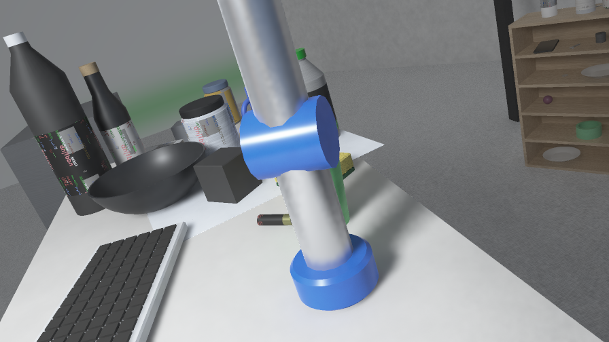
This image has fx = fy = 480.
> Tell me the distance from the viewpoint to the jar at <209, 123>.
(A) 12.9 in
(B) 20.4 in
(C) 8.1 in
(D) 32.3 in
(D) 32.3 in
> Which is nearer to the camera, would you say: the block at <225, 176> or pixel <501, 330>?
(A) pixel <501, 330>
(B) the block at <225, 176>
(A) pixel <501, 330>
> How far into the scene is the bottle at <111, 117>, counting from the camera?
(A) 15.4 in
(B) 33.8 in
(B) 33.8 in
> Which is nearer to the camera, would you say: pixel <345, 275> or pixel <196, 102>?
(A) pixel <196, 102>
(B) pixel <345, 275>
(B) pixel <345, 275>
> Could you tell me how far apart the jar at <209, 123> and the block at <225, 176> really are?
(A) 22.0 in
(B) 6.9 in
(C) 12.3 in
(B) 6.9 in
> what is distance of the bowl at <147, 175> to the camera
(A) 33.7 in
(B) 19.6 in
(A) 33.7 in
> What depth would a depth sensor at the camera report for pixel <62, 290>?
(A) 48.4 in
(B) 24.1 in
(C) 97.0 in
(B) 24.1 in
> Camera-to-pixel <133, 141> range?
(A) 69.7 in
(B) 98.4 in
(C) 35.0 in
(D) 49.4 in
(C) 35.0 in
